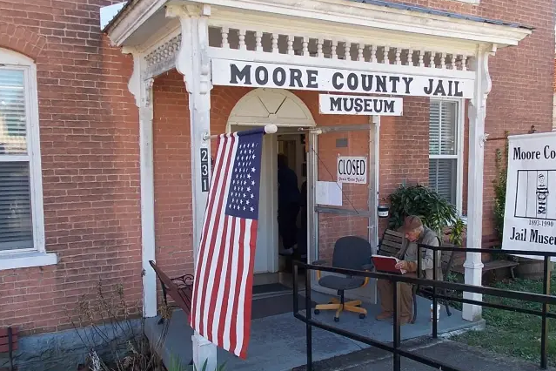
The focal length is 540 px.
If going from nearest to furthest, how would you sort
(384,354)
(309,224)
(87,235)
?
1. (384,354)
2. (87,235)
3. (309,224)

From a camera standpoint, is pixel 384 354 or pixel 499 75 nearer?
pixel 384 354

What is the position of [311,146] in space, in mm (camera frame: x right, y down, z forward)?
(461, -533, 7427)

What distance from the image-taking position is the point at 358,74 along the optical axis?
17.1 ft

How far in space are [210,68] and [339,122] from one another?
11.5ft

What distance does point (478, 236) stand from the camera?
605cm

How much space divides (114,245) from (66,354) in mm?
1249

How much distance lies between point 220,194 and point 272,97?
320 cm

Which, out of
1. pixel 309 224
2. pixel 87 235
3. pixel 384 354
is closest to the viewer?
pixel 384 354

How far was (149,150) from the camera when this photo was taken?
6197mm

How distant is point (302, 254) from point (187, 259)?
197cm

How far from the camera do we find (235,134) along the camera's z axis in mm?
4124

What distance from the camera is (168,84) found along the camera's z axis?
631 centimetres

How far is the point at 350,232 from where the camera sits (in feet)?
25.7

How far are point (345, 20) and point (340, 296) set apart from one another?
3129mm

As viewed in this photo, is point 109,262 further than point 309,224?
No

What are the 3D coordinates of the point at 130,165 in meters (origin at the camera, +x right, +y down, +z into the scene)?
(-1.64, -0.21, 6.13)

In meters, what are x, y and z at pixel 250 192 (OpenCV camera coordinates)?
(-0.19, 0.05, 3.73)

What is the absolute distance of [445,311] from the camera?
633cm

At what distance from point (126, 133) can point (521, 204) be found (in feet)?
14.1

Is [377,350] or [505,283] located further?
[505,283]

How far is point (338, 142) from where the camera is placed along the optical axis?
742 centimetres

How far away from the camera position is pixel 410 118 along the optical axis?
8063mm
